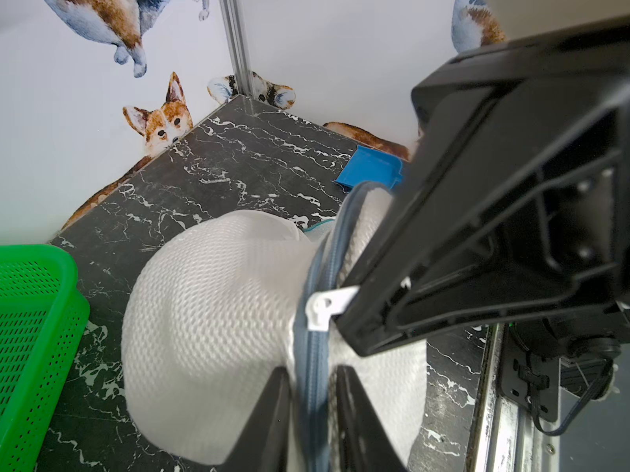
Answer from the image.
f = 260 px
- Tell me the distance from the viewpoint to the surface at <6, 361>. Answer in centimetres. Just the number.
= 36.4
- Could you estimate how far the bag located at <212, 327> is from the camera? Answer in centimetres. Just the number.
= 10.1
- What is the depth value of the surface at <418, 25>? Answer in centimetres. Just the number.
= 46.9
- Distance of the surface at <192, 128> from the lens? Answer in centimetres. Just the number.
= 67.0
